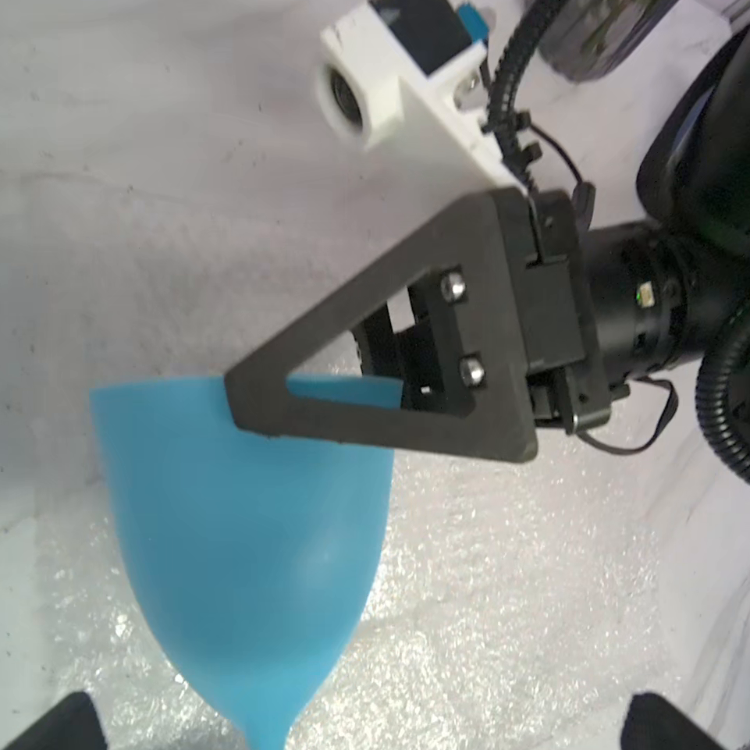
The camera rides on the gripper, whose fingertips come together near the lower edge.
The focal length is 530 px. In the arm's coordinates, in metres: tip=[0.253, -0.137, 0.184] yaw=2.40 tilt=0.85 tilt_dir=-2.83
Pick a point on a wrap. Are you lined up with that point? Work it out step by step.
Wrap: at (485, 612)
Spot straight below the gripper: (256, 662)
Error right in the picture ≈ 0.174 m
Error up in the picture ≈ -0.001 m
Picture right, in the arm's axes = (cos(yaw), sin(yaw)) = (cos(2.40), sin(2.40)) = (-0.737, 0.675)
Picture up, in the arm's axes = (-sin(yaw), cos(yaw)) = (-0.675, -0.737)
Move = error right × picture right + error up × picture up = 0.174 × (-0.737, 0.675) + (-0.001) × (-0.675, -0.737) = (-0.128, 0.118) m
Target = tip + move = (0.253, -0.137) + (-0.128, 0.118) = (0.125, -0.019) m
Length of the move = √((-0.128)² + 0.118²) = 0.174 m
Lined up (within 0.02 m)? 0.174 ≥ 0.02, so no
